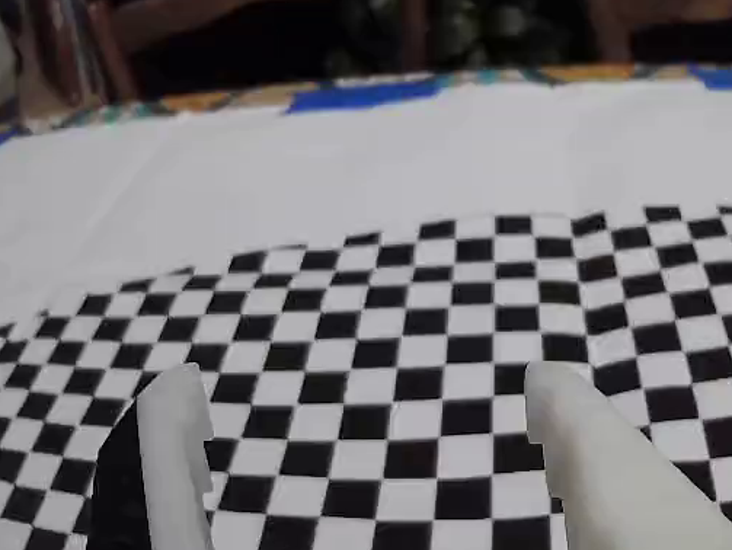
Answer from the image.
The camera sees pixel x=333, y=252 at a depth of 422 millimeters.
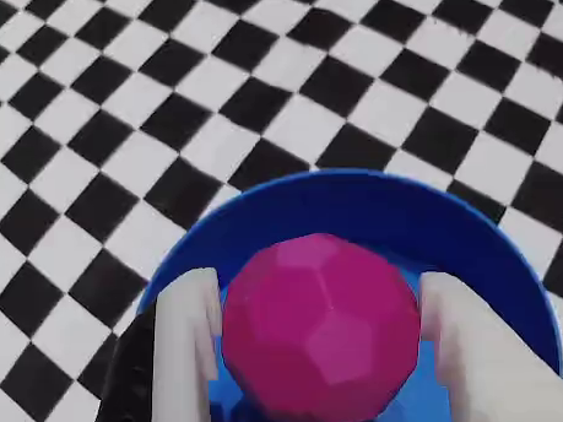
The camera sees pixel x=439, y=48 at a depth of 236 millimeters.
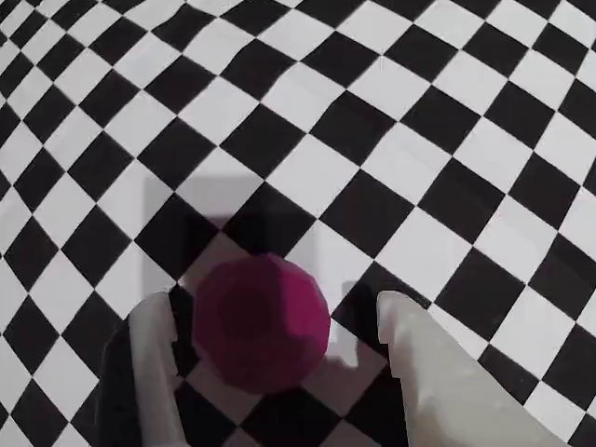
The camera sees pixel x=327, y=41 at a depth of 171 millimeters.
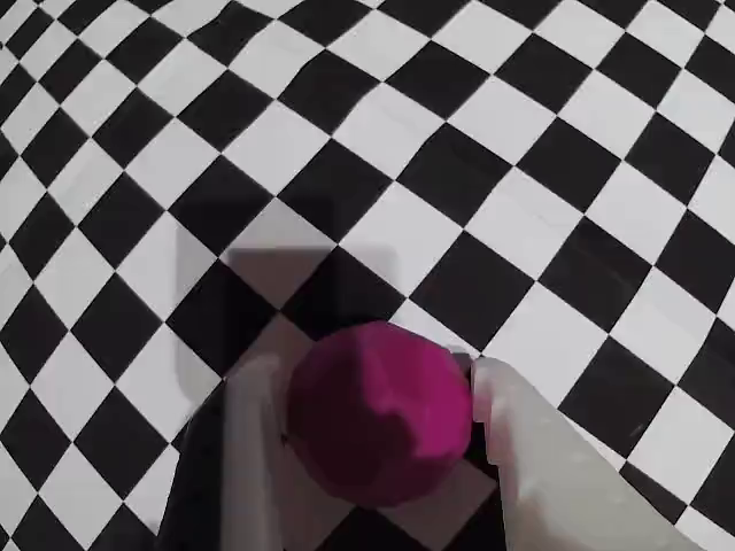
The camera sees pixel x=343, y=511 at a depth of 125 millimeters.
